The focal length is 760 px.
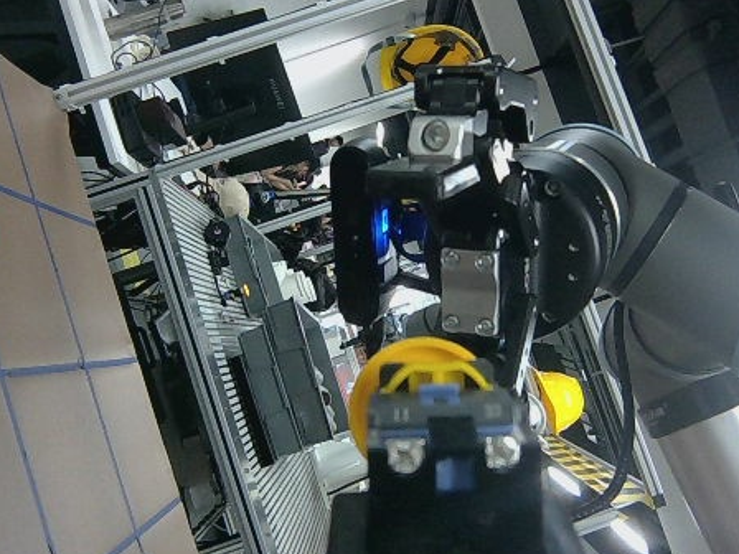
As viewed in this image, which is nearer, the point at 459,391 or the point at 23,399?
the point at 459,391

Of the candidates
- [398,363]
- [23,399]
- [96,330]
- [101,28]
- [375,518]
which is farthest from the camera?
[101,28]

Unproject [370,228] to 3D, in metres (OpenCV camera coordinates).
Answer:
(0.000, -0.020, 0.316)

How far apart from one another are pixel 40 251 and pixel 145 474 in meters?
0.362

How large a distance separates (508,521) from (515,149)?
0.210m

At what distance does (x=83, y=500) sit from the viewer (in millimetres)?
931

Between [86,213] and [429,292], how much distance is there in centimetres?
105.5

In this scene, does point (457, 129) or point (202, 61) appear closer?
point (457, 129)

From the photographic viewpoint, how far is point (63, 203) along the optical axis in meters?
1.176

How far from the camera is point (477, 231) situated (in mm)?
252

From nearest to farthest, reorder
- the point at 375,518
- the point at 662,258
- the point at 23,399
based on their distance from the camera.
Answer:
the point at 375,518 < the point at 662,258 < the point at 23,399

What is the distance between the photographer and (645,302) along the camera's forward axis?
1.361 feet

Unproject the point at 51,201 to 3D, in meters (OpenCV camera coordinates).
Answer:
(-0.466, -0.111, 1.131)

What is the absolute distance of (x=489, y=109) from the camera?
0.785ft

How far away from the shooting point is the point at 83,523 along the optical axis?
912mm

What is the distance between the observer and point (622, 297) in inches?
16.77

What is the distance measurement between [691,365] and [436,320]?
0.808 feet

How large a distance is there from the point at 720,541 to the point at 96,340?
0.886 m

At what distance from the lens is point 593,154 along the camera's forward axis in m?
0.387

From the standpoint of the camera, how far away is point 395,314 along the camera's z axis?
1.100ft

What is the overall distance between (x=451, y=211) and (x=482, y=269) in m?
0.022

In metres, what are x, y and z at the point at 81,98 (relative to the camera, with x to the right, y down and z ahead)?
(-0.459, -0.286, 1.221)

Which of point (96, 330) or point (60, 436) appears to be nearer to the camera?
point (60, 436)
